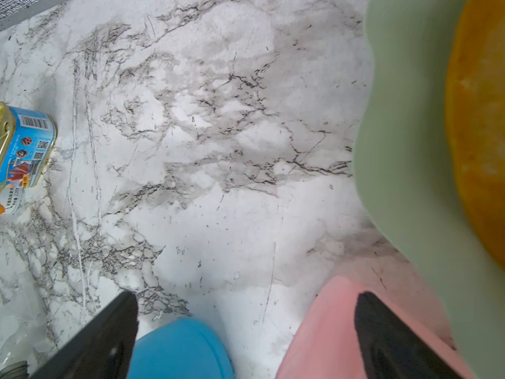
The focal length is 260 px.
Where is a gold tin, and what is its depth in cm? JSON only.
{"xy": [19, 139], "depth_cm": 30.7}
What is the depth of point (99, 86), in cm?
30.3
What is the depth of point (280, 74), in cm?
19.7
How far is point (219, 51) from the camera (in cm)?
22.6
